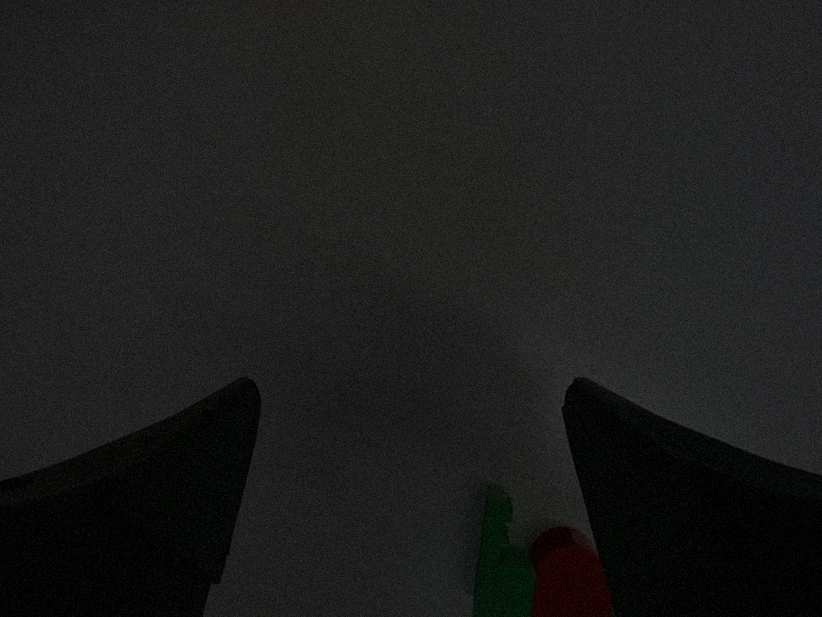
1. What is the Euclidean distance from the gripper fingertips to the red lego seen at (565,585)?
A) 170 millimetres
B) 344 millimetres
A
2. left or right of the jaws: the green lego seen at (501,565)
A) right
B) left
A
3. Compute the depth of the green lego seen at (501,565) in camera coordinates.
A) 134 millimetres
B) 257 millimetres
B
